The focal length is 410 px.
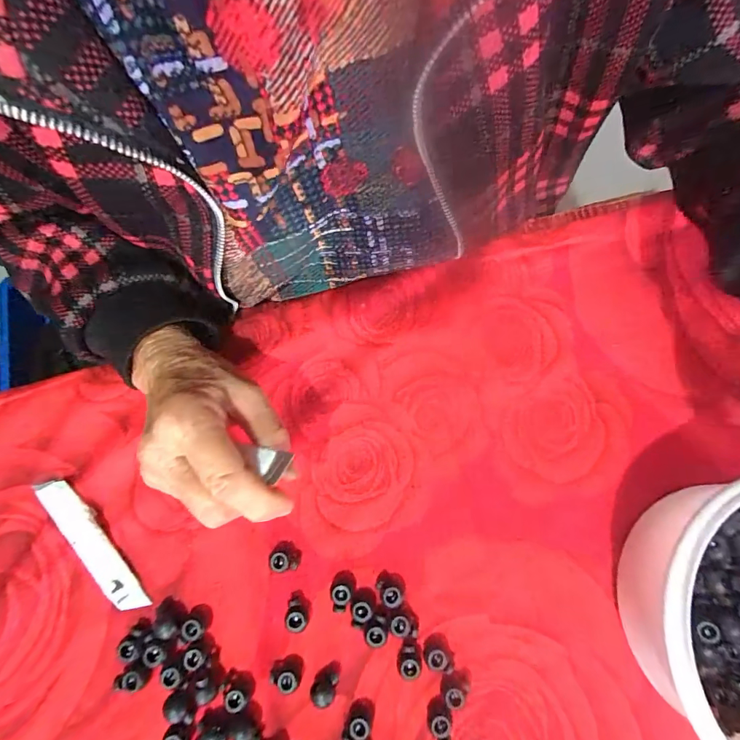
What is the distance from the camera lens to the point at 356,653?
0.264m

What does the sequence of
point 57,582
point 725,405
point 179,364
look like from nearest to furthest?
point 179,364 → point 57,582 → point 725,405

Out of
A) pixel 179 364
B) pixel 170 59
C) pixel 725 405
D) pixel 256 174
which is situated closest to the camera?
pixel 170 59

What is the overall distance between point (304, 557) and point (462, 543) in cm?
10.8

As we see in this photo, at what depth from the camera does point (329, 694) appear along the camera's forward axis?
250mm

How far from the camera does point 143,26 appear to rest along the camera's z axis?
14.2 cm

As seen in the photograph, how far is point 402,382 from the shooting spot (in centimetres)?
30.2

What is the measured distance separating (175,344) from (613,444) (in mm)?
306

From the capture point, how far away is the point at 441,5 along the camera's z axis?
0.136 meters

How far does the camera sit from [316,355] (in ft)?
0.974

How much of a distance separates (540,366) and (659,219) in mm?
161

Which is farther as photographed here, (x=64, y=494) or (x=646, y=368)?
(x=646, y=368)

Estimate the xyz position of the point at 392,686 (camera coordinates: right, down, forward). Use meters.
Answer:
(0.015, 0.202, 0.261)

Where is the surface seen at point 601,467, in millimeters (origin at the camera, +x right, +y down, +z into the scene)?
(166, 70, 291)

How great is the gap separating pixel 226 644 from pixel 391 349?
223 millimetres

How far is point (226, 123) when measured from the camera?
0.554 feet

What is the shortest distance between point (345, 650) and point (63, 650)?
17.8cm

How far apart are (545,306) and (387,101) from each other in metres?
0.198

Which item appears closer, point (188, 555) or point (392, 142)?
point (392, 142)

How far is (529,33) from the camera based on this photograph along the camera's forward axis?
0.544 ft

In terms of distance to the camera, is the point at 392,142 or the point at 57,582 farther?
the point at 57,582

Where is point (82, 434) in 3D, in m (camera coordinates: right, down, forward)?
(-0.202, 0.045, 0.287)

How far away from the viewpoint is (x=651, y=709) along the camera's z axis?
0.254 m
